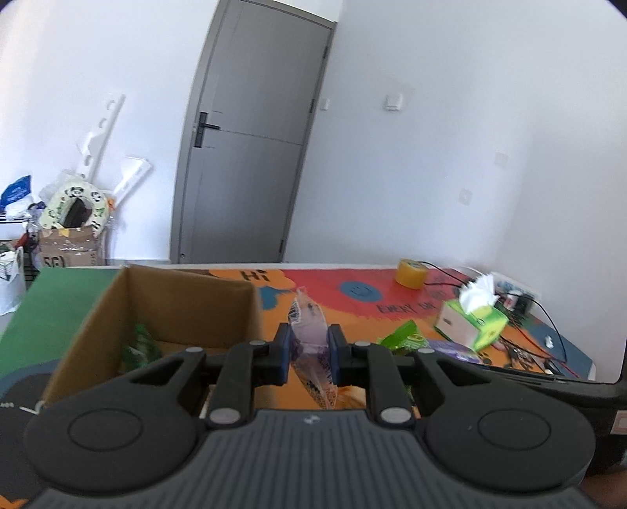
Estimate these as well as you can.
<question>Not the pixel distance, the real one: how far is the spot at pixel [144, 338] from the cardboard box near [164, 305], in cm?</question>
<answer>4.9 cm.</answer>
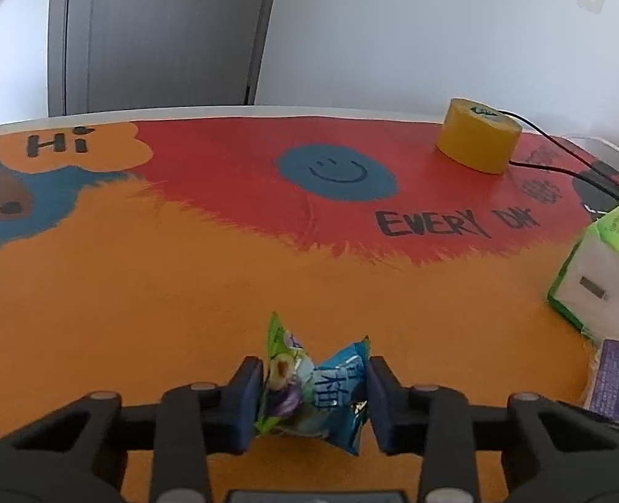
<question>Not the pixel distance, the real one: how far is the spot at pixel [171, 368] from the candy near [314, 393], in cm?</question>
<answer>7.1 cm.</answer>
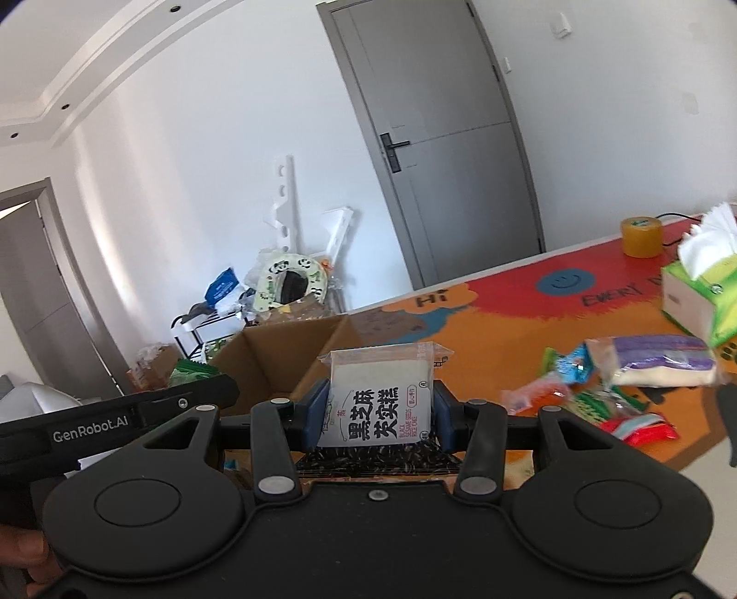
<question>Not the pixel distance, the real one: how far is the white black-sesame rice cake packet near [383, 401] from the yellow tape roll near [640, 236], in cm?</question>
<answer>54.3 cm.</answer>
